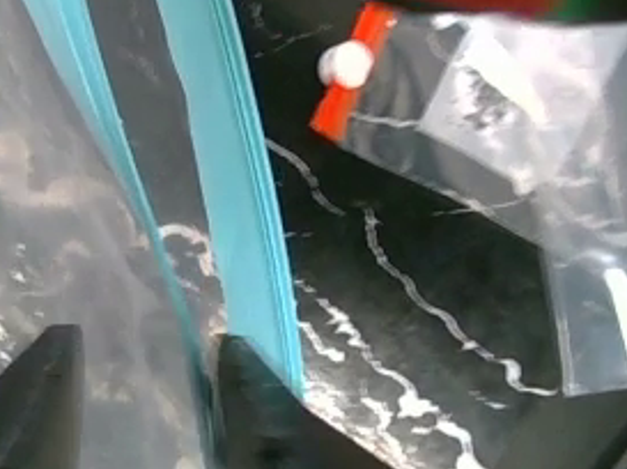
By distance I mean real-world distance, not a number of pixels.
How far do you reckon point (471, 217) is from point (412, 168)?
Roughly 2.7cm in a straight line.
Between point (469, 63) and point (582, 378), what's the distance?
About 11.7cm apart.
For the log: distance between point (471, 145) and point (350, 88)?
My estimate is 4.9cm.
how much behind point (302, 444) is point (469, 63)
I'd say 24.0cm.
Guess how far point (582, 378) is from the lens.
32.8cm, roughly.
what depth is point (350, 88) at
Point (350, 88) sits about 31.9cm away.
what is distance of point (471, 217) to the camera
32.9cm, roughly.
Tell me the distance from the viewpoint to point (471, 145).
33.2cm.
